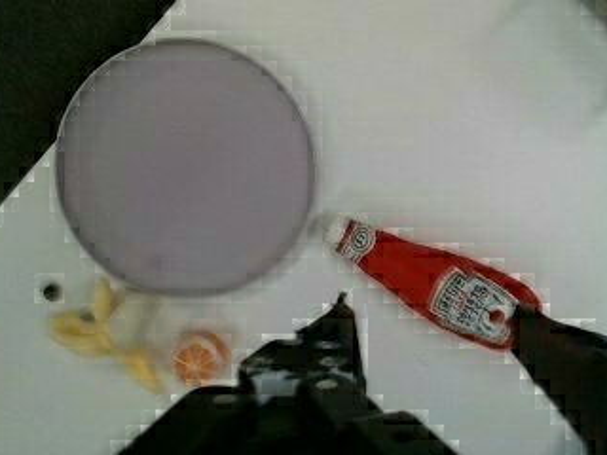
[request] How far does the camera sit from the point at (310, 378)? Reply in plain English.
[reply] The point at (310, 378) is at a depth of 0.111 m.
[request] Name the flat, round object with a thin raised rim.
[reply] a plate
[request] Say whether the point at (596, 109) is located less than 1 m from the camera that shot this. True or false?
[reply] true
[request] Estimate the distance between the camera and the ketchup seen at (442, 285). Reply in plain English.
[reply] The range from the camera to the ketchup seen at (442, 285) is 0.521 m.
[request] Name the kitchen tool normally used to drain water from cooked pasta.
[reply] a colander
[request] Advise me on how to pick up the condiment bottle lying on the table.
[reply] Grip it across its narrow body with gentle, even pressure so it doesn't slip or get squashed.
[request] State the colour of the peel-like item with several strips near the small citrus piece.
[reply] yellow
